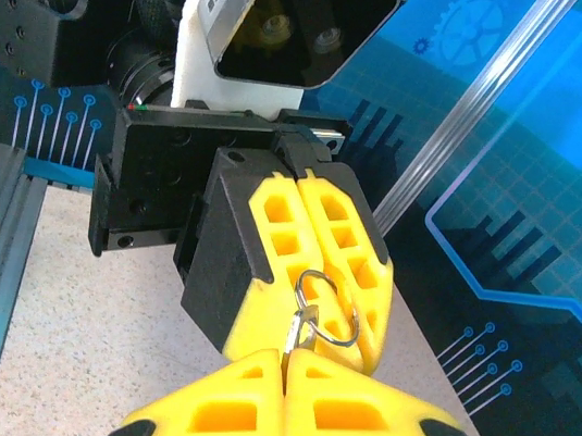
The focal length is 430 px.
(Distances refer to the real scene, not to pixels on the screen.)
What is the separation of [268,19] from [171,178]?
61mm

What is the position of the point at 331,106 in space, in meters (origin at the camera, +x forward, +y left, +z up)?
(0.786, -0.074, 0.206)

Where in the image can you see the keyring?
(331,308)

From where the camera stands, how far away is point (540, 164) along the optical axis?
2.396 ft

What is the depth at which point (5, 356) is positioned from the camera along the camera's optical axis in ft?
1.44

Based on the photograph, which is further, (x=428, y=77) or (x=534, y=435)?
(x=428, y=77)

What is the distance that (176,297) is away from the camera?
0.61 m

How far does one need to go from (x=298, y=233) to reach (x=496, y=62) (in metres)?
0.83

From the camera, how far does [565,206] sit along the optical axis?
26.80 inches

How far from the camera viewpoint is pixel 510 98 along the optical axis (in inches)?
31.55

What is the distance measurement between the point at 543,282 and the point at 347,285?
0.68 m

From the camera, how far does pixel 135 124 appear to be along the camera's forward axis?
12.0cm

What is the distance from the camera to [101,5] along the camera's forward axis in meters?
0.20

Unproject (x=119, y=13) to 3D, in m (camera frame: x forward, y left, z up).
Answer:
(0.209, 0.086, 0.103)

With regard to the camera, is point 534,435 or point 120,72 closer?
point 120,72

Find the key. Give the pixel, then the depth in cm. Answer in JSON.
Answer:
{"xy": [299, 328], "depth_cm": 10.8}

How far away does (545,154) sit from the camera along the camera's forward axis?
725mm

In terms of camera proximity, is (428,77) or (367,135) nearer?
(428,77)
